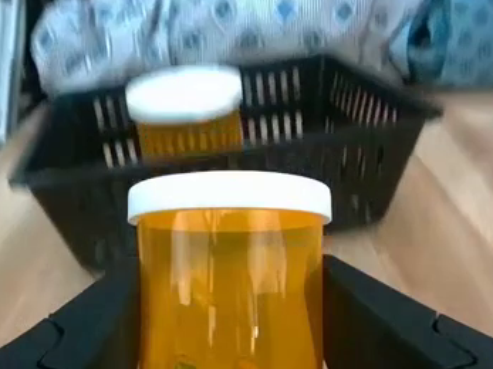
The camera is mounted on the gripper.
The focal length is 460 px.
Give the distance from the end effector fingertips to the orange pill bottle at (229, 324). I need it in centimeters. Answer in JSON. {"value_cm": 2.6}
